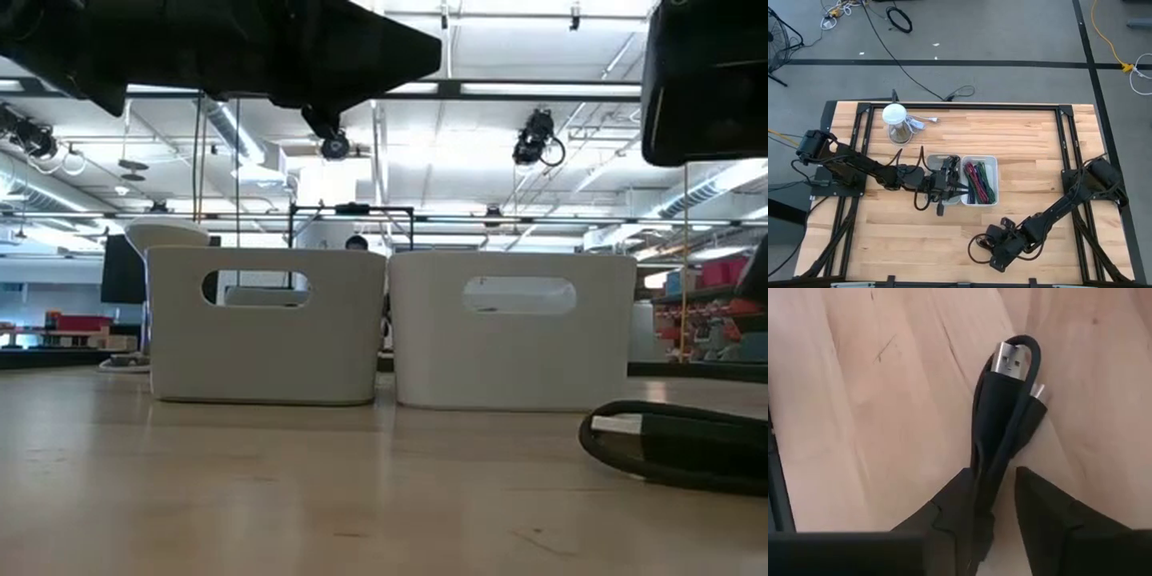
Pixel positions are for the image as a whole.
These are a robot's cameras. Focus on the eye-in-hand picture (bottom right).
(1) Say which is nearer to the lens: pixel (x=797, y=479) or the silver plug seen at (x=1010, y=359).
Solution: the silver plug seen at (x=1010, y=359)
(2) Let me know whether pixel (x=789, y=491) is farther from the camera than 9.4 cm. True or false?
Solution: true
